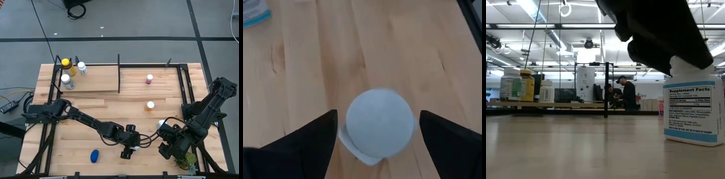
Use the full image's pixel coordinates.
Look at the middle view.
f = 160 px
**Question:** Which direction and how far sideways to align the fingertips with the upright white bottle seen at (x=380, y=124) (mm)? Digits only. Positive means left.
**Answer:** 3

